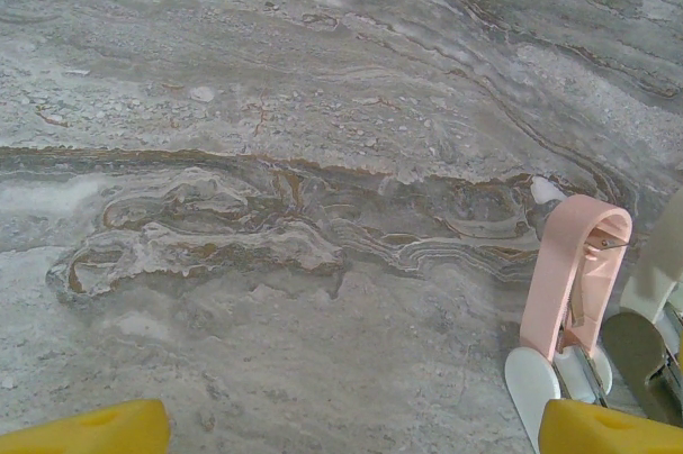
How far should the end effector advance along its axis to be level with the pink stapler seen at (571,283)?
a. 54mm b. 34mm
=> a
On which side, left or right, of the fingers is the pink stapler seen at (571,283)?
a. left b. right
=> b
